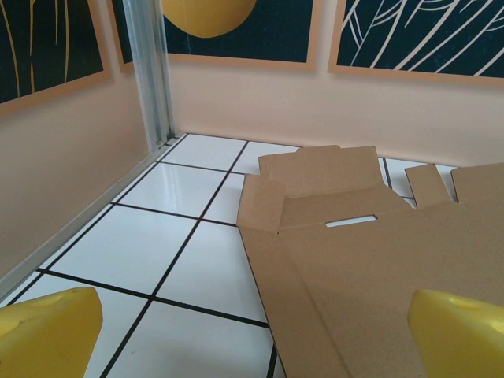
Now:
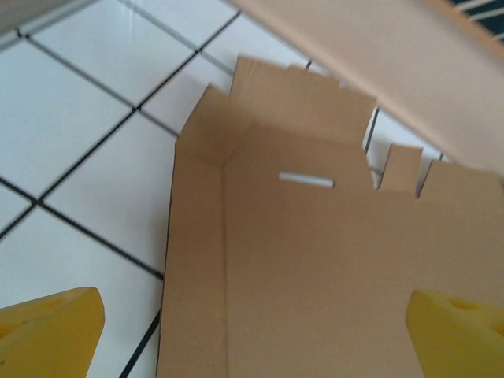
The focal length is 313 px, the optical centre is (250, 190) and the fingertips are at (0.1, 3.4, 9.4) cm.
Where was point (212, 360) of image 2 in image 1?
[336, 374]
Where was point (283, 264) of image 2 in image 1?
[363, 286]
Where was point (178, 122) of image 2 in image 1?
[232, 217]
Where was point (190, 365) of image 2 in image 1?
out of view
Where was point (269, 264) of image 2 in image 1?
[350, 289]
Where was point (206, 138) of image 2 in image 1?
[258, 213]
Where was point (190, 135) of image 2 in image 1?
[245, 215]
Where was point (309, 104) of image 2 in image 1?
[324, 169]
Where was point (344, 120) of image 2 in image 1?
[359, 171]
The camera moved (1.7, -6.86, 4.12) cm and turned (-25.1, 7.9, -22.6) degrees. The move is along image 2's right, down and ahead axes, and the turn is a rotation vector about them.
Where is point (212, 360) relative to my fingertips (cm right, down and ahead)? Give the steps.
Same point in image 1: (336, 374)
Lens distortion: small
Corrected for the turn = (336, 374) rotated by (25.1, -7.9, 22.6) degrees = (242, 228)
Shift in y = 228 - 360 = -132 px
Pixels from centre = 228 - 190 = 38 px
Depth = (focal length * move down - pixels from centre * move ahead) / shift = (313 * (-6.86) - 38 * 4.12) / (-132) = (-2147.18 - 156.56) / (-132) = -2303.74 / (-132) = 17.5 cm
Right of the camera = (x - centre x) * depth / focal length = (212 - 250) * 17.5 / 313 = -2.1 cm
Down from the camera = (y - centre y) * depth / focal length = (360 - 190) * 17.5 / 313 = 9.5 cm
From the fingertips = (right, down, depth) - fingertips = (-2.1, 9.5, 17.5) - (0.1, 3.4, 9.4) = (-2.2, 6.1, 8.1) cm
Between the fingers? no
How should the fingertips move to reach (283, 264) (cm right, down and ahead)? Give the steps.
Same point in image 1: (363, 286)
Lens distortion: small
Corrected for the turn = (363, 286) rotated by (25.1, -7.9, 22.6) degrees = (296, 173)
Shift in y = 173 - 264 = -91 px
Pixels from centre = 173 - 190 = -17 px
Depth = (focal length * move down - pixels from centre * move ahead) / shift = (313 * (-6.86) - (-17) * 4.12) / (-91) = (-2147.18 - (-70.04)) / (-91) = -2077.14 / (-91) = 22.8 cm
Right of the camera = (x - centre x) * depth / focal length = (283 - 250) * 22.8 / 313 = 2.4 cm
Down from the camera = (y - centre y) * depth / focal length = (264 - 190) * 22.8 / 313 = 5.4 cm
From the fingertips = (right, down, depth) - fingertips = (2.4, 5.4, 22.8) - (0.1, 3.4, 9.4) = (2.3, 2.0, 13.4) cm
Between the fingers? no
